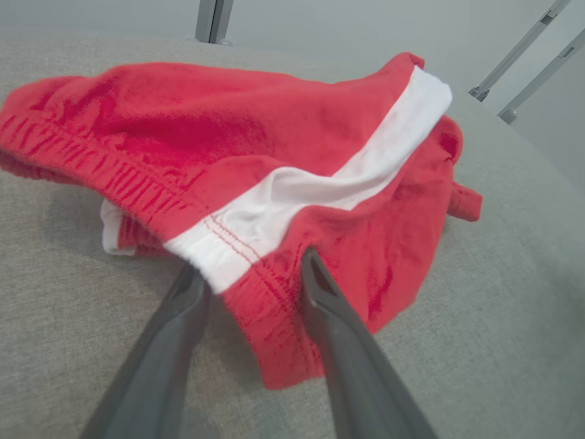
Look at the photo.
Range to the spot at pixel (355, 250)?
About 148 mm
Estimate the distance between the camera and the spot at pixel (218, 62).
About 292 mm
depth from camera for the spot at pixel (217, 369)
About 123 mm
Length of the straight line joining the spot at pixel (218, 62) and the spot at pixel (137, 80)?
About 208 mm
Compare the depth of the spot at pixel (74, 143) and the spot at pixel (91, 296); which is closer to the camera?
The spot at pixel (74, 143)
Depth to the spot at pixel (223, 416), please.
About 115 mm
